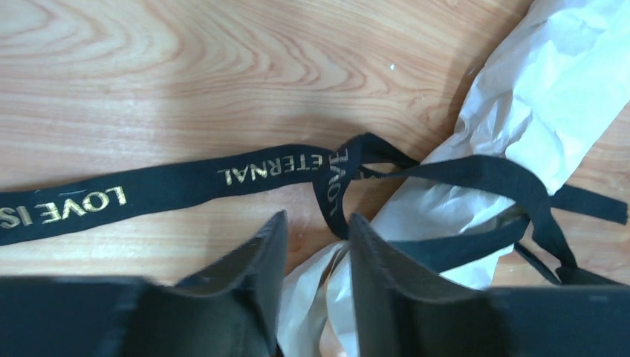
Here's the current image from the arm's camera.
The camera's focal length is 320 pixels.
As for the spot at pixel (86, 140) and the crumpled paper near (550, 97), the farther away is the crumpled paper near (550, 97).
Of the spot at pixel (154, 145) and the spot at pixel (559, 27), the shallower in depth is the spot at pixel (154, 145).
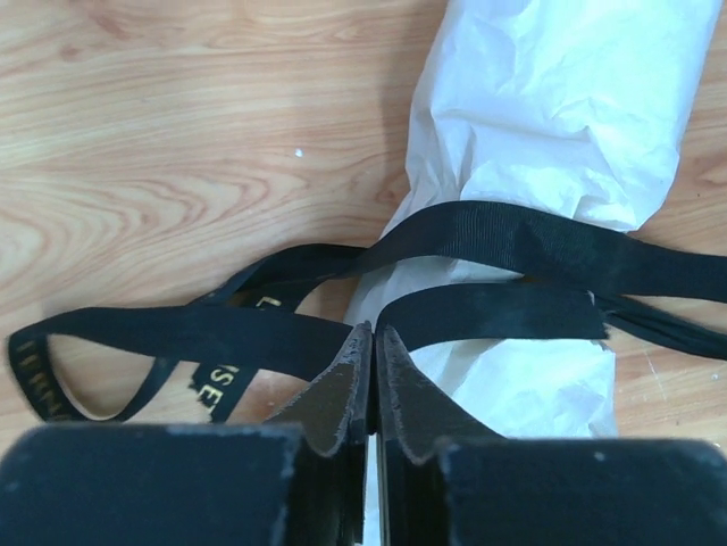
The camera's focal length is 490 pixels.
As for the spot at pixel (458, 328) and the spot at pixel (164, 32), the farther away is the spot at pixel (164, 32).
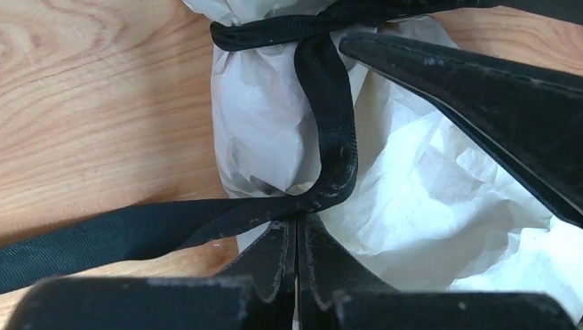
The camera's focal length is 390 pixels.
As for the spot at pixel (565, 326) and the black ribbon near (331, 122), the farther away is the black ribbon near (331, 122).
